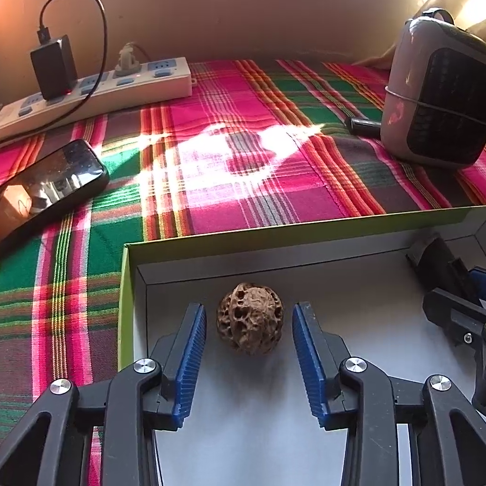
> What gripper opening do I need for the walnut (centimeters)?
approx. 2.7cm
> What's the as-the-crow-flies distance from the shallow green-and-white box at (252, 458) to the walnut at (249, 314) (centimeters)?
approx. 6.4cm
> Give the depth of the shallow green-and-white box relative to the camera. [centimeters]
approx. 9.5cm
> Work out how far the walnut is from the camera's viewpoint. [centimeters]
approx. 10.9cm
